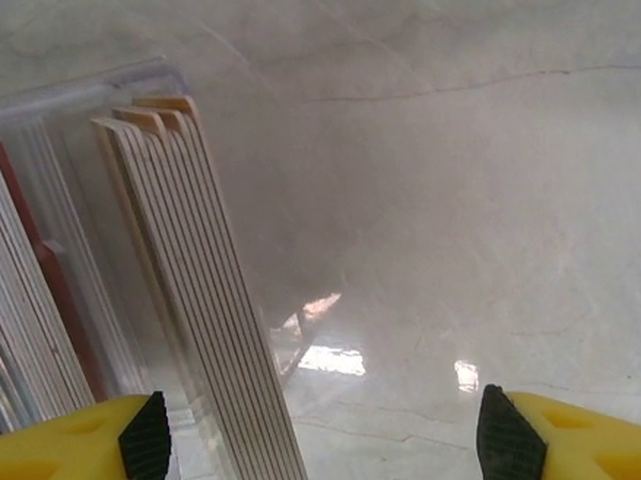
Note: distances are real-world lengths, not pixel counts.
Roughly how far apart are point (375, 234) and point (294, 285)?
0.090 ft

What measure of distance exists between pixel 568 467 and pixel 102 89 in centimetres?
13.1

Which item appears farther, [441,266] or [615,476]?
[441,266]

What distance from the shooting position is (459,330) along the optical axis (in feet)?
0.537

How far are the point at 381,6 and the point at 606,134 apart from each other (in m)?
0.064

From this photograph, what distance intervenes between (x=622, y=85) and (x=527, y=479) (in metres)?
0.103

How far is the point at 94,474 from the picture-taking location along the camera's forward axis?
6.8 centimetres

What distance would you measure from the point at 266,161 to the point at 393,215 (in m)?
0.036

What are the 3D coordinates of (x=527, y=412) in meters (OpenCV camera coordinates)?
(0.029, 0.024, 0.081)

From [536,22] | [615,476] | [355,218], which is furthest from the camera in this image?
[355,218]

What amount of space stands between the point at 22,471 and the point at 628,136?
0.472 feet

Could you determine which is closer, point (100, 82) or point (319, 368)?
point (100, 82)

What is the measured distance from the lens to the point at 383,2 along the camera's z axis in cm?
13.3

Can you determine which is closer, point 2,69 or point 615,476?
point 615,476

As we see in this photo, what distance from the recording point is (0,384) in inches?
4.58

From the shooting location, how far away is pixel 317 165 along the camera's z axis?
0.488 ft

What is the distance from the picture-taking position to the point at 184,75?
0.142 metres

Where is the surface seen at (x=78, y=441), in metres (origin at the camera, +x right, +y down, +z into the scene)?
(-0.031, 0.026, 0.075)

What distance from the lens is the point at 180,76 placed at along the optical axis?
142mm

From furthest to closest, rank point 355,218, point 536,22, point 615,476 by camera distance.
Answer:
point 355,218 → point 536,22 → point 615,476

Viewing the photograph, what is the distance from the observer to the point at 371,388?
17.2 centimetres

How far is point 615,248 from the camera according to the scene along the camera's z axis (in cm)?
15.2

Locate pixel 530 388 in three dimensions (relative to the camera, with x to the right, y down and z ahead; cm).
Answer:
(6.1, 4.3, 16.9)
